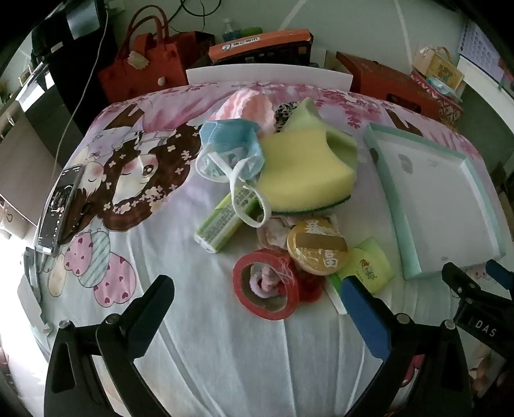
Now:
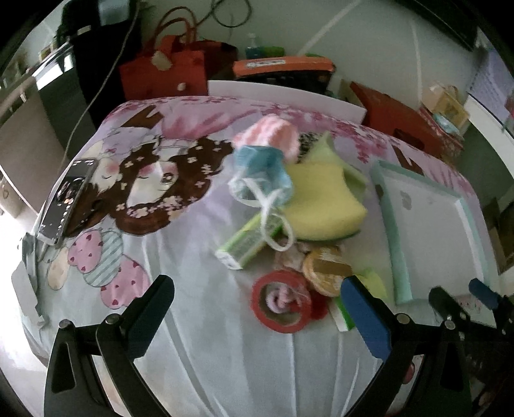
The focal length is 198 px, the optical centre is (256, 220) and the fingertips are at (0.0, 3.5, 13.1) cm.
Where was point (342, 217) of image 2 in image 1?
[325, 182]
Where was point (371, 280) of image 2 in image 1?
[372, 254]
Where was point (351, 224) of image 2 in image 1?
[337, 189]
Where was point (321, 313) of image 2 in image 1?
[315, 295]
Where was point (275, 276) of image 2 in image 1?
[255, 257]
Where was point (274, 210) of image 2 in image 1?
[244, 182]
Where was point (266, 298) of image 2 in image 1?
[249, 282]
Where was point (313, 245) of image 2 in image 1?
[298, 218]
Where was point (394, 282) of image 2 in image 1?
[399, 252]
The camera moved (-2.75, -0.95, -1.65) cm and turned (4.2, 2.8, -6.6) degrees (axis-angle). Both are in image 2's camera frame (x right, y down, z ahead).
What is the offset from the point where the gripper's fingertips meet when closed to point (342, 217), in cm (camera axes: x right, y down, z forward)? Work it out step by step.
Same point in image 1: (325, 182)
Lens distortion: too large to triangulate
Depth ≈ 15.1 cm
Right of the camera ≈ 7.1 cm
Down from the camera ≈ -0.3 cm
From the fingertips = (right, down, depth) - fingertips = (7.1, -0.3, 15.1) - (0.0, 3.5, 13.1) = (7.1, -3.8, 2.0) cm
Would closing now pinch that exact spot? no
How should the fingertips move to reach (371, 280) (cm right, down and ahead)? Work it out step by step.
Same point in image 1: (372, 254)
Lens distortion: too large to triangulate
Depth ≈ 17.0 cm
Right of the camera ≈ 11.7 cm
Down from the camera ≈ 6.1 cm
From the fingertips = (right, down, depth) - fingertips = (11.7, 6.1, 17.0) - (0.0, 3.5, 13.1) = (11.7, 2.6, 3.9) cm
Would closing now pinch that exact spot? no
